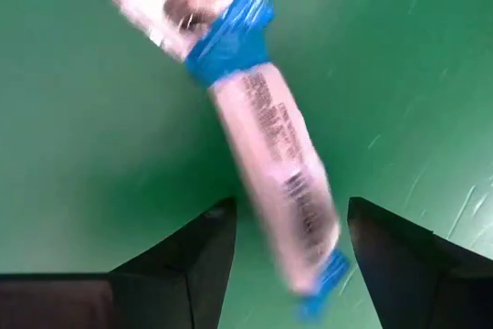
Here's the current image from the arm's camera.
<question>What would it take, sideways and vertically, for the arm to point at the bar at (273, 160)? I need it in meters.</question>
<answer>0.010 m to the left; 0.024 m up.</answer>
<question>Estimate the distance from the camera to the bar at (273, 160). I need it in meters.</question>
<answer>0.092 m.</answer>
